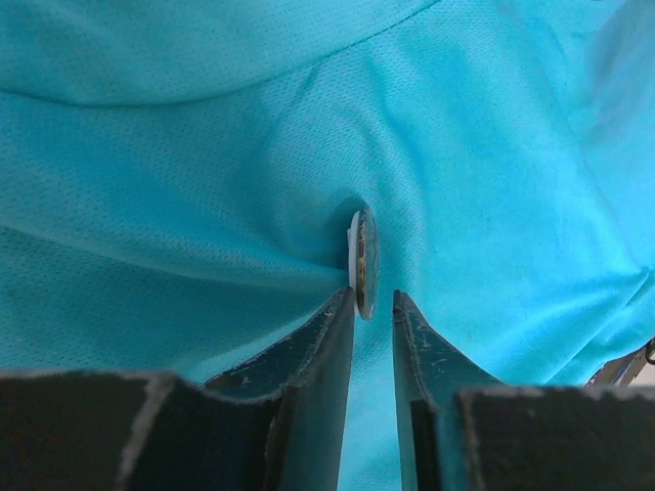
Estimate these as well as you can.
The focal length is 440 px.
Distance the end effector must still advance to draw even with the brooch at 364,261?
about 1.9 centimeters
